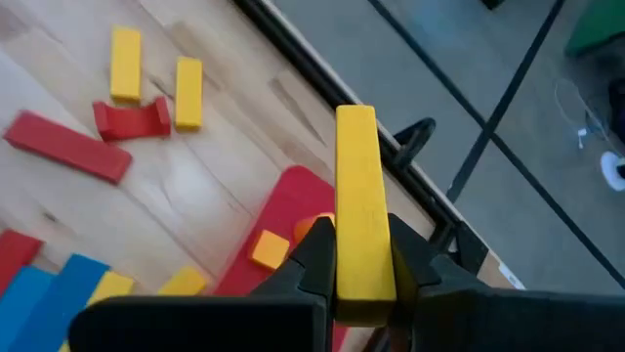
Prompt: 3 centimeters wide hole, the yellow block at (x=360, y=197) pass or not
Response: Yes.

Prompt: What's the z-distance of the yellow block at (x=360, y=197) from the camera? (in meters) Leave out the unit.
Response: 0.091

